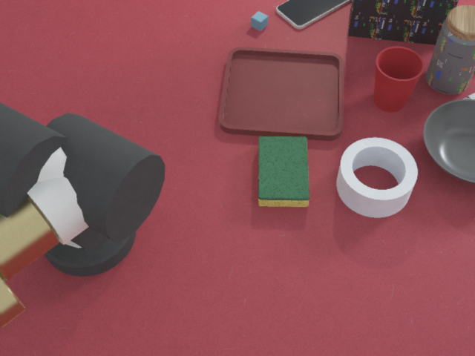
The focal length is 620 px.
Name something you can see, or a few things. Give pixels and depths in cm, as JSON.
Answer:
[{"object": "sponge", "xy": [283, 171], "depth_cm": 90.7}, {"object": "cup", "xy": [398, 68], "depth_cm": 98.9}]

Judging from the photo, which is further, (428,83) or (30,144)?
(428,83)

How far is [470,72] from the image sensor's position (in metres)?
0.97

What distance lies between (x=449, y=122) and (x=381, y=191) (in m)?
0.20

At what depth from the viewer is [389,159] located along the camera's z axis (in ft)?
3.00

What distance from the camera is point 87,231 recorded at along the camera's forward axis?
75.3cm

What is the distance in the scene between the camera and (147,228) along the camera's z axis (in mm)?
883

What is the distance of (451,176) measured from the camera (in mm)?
898

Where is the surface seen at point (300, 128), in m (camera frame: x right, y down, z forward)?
(0.099, -0.078, 0.979)

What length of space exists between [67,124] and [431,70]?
62.2cm

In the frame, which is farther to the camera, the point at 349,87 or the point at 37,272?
the point at 349,87

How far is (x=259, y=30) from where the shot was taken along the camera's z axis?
1108mm

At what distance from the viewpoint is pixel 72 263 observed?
2.674 ft

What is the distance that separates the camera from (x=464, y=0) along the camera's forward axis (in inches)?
45.25

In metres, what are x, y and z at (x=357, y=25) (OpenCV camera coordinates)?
(0.209, -0.266, 1.076)

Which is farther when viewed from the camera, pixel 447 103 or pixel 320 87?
pixel 320 87

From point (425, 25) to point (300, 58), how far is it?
0.715 feet

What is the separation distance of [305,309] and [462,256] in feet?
0.77
